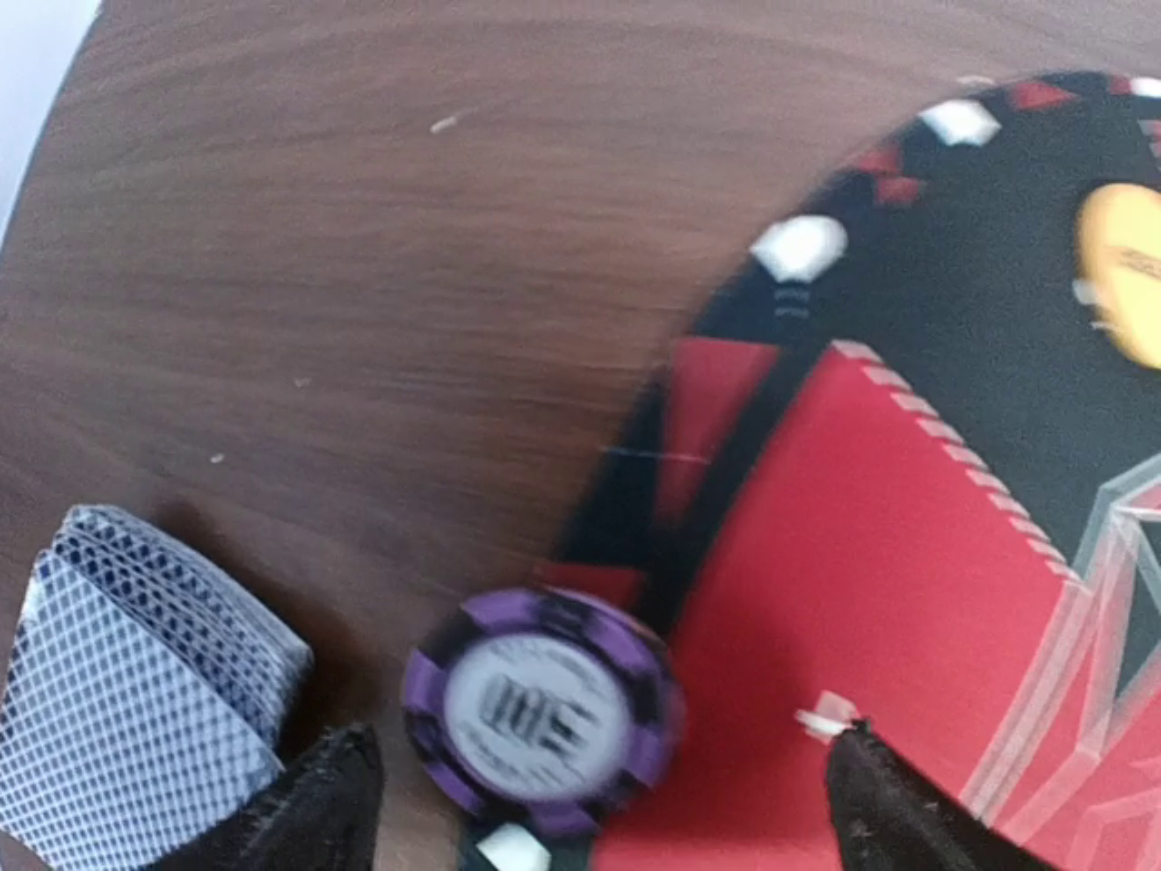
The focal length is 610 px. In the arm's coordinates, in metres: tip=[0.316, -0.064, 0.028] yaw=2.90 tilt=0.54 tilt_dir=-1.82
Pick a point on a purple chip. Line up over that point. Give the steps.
Purple chip: pixel (541, 712)
Spot straight below the gripper: (604, 765)
Error right in the picture ≈ -0.009 m
Error up in the picture ≈ 0.012 m
Picture right, in the arm's axes = (cos(yaw), sin(yaw)) = (cos(2.90), sin(2.90)) = (-0.971, 0.239)
Picture up, in the arm's axes = (-sin(yaw), cos(yaw)) = (-0.239, -0.971)
Move = error right × picture right + error up × picture up = -0.009 × (-0.971, 0.239) + 0.012 × (-0.239, -0.971) = (0.006, -0.014) m
New position = tip + move = (0.316, -0.064) + (0.006, -0.014) = (0.322, -0.078) m
Length of the move = √(0.006² + (-0.014)²) = 0.015 m
Already lined up (within 0.02 m)? 0.015 < 0.02, so yes
